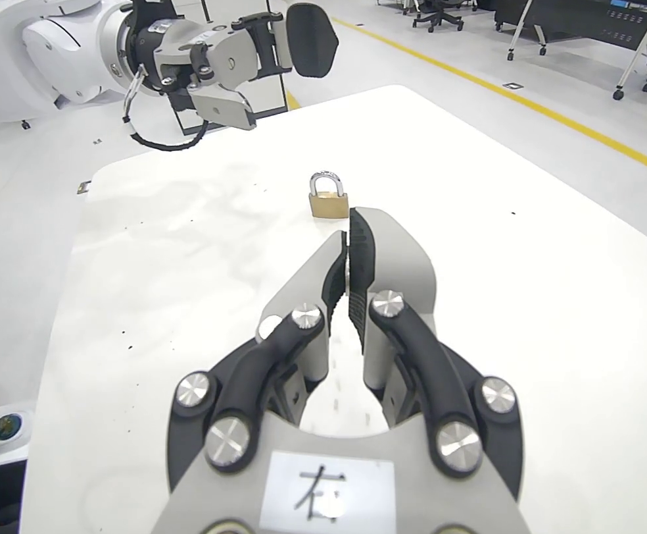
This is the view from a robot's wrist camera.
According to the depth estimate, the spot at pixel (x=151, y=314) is 31.8cm from the camera.
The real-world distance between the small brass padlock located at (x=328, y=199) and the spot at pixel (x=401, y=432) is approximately 31.0cm.
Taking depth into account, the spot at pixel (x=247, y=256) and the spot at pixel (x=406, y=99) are 43.5cm apart.
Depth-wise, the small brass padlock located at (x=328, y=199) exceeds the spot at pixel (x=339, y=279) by 24.7cm.
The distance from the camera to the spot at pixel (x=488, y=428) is 6.7cm.
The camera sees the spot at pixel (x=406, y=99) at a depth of 55.3cm.
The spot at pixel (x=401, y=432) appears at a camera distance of 6.5cm.
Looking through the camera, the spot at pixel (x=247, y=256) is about 35.0cm away.
